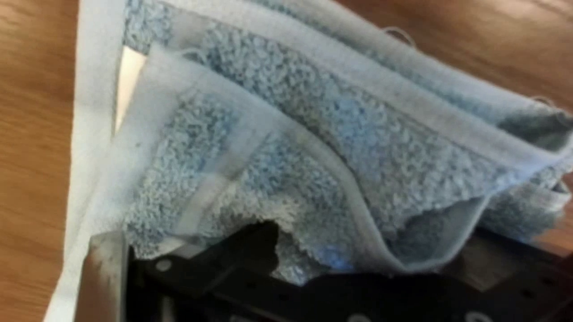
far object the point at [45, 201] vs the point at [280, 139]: the point at [45, 201]
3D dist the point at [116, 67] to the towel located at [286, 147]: 6.5 cm
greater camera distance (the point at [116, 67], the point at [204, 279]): the point at [116, 67]
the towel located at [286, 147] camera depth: 11.5 cm
